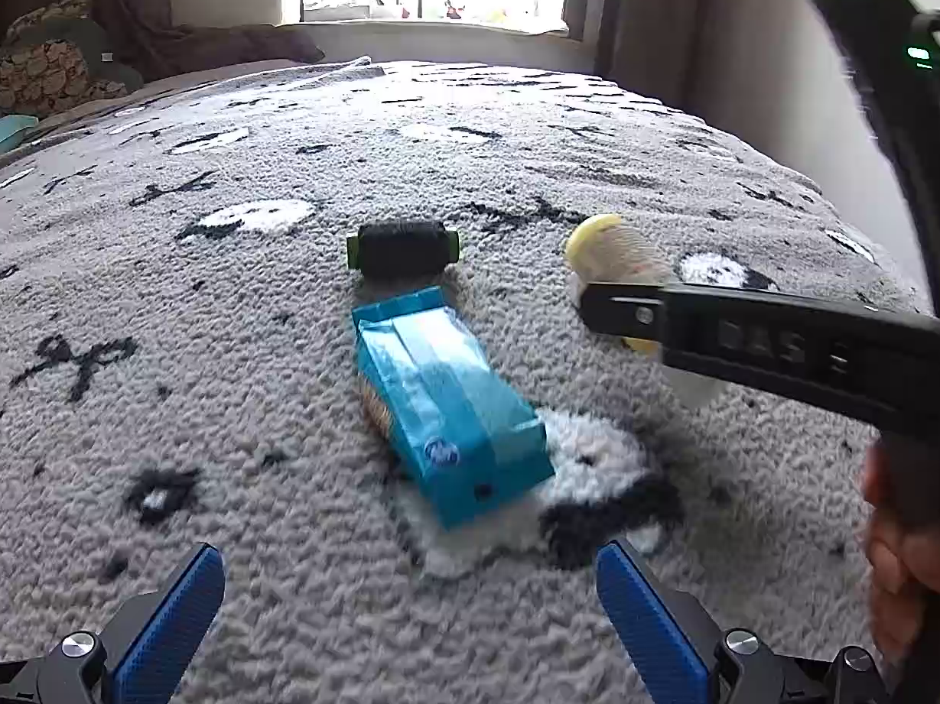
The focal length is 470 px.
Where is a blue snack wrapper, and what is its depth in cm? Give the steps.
Pixel: (452, 411)
Edge pixels: (386, 437), (492, 368)
Size in the image = √((492 − 386)² + (437 − 368)²) = 126 px
Actual size ≈ 4.1 cm
Depth = focal length × actual size / size in the image = 470 × 4.1 / 126 = 15.3 cm
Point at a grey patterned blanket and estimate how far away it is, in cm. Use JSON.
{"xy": [106, 457], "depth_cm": 14.8}
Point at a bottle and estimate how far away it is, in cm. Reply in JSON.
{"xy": [611, 250], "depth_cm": 15.6}
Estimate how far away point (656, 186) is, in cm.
34.7
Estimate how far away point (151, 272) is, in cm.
23.8
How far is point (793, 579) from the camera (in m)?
0.12
